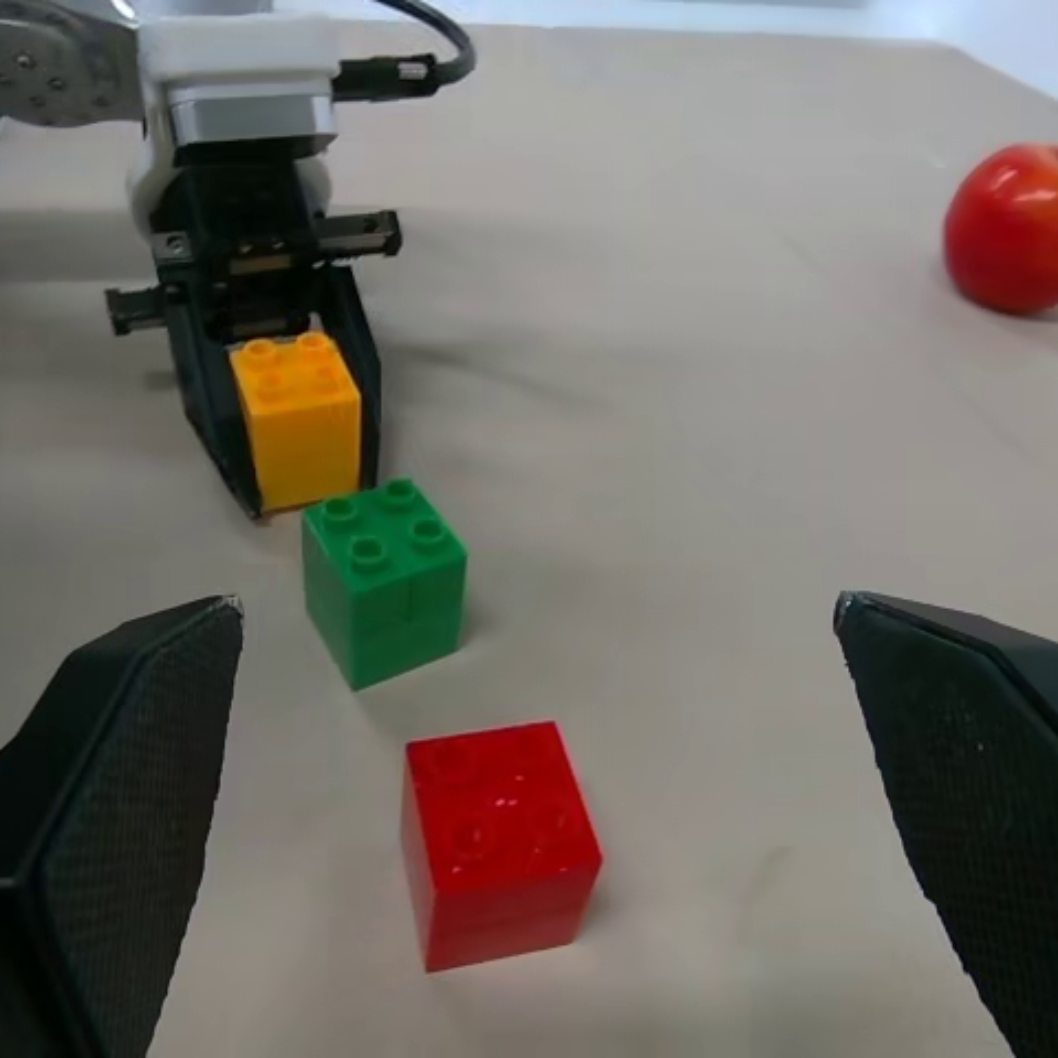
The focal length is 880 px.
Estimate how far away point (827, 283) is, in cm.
40.7
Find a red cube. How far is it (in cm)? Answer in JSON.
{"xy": [497, 827], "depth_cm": 15.1}
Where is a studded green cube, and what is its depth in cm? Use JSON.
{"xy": [384, 560], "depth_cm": 19.3}
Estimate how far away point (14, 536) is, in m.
0.242
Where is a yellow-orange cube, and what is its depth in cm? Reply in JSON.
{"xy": [300, 402], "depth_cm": 23.5}
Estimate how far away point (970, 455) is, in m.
0.316
